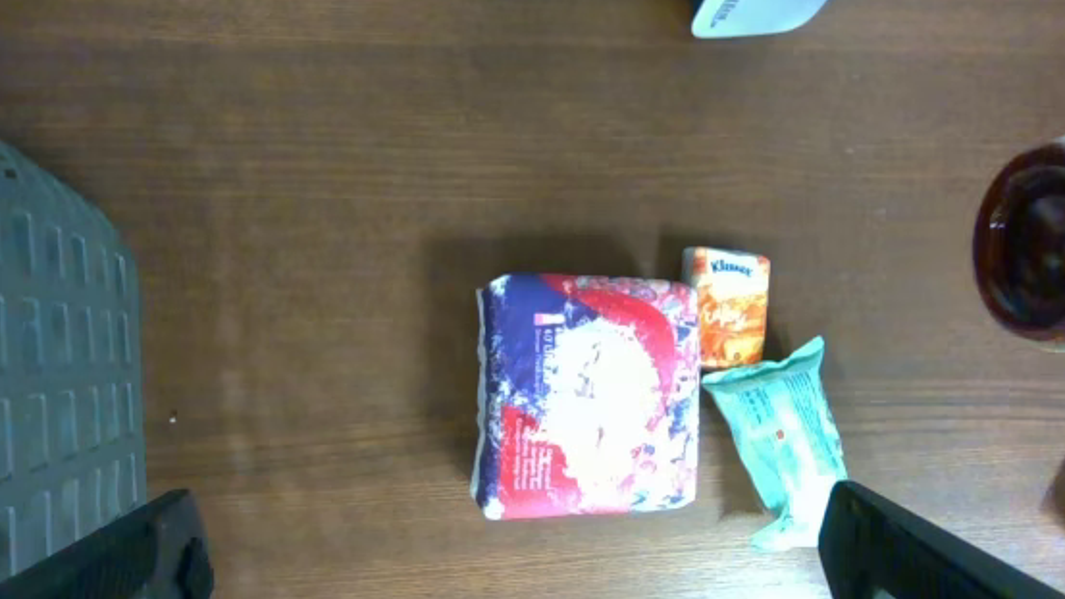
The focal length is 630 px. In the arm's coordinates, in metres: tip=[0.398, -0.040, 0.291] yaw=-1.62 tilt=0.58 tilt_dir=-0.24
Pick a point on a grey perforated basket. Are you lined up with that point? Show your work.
Grey perforated basket: pixel (22, 403)
Going straight down, the gripper lands at: (457, 404)
Gap right in the image ≈ -0.170 m
Gap up in the image ≈ 0.008 m
Image right, in the arm's axes = (cos(yaw), sin(yaw)) = (cos(-1.62), sin(-1.62)) = (-0.049, -0.999)
Image up, in the arm's axes = (-sin(yaw), cos(yaw)) = (0.999, -0.049)
Move = gap right * image right + gap up * image up = -0.170 * (-0.049, -0.999) + 0.008 * (0.999, -0.049) = (0.016, 0.169) m
New position = tip + move = (0.398, -0.040) + (0.016, 0.169) = (0.414, 0.129) m
Length of the move = sqrt(0.016^2 + 0.169^2) = 0.170 m
Lined up (within 0.02 m)? 0.170 >= 0.02, so no
